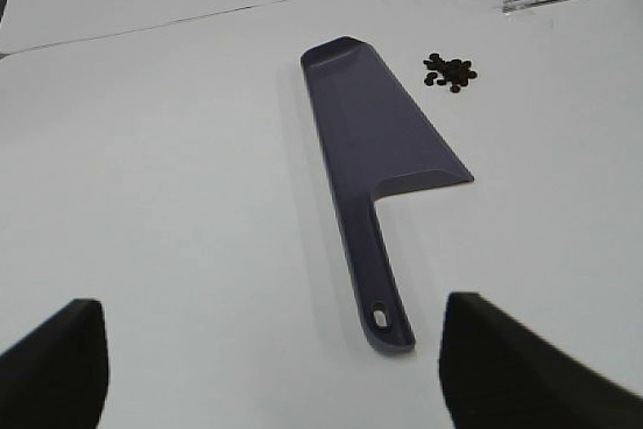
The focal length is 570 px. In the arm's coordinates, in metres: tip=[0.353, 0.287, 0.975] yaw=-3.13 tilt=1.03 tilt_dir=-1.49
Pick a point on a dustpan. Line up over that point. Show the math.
Dustpan: at (372, 153)
Going straight down, the gripper lands: below the picture
Error right in the picture ≈ 0.065 m
Error up in the picture ≈ 0.273 m
Picture right, in the arm's axes = (cos(yaw), sin(yaw)) = (cos(-3.13), sin(-3.13)) = (-1.000, -0.012)
Picture up, in the arm's axes = (-sin(yaw), cos(yaw)) = (0.012, -1.000)
Move = error right × picture right + error up × picture up = 0.065 × (-1.000, -0.012) + 0.273 × (0.012, -1.000) = (-0.062, -0.274) m
New position = tip + move = (0.353, 0.287) + (-0.062, -0.274) = (0.291, 0.013) m
Length of the move = √((-0.062)² + (-0.274)²) = 0.281 m
Lined up already (within 0.02 m)? 0.281 ≥ 0.02, so no
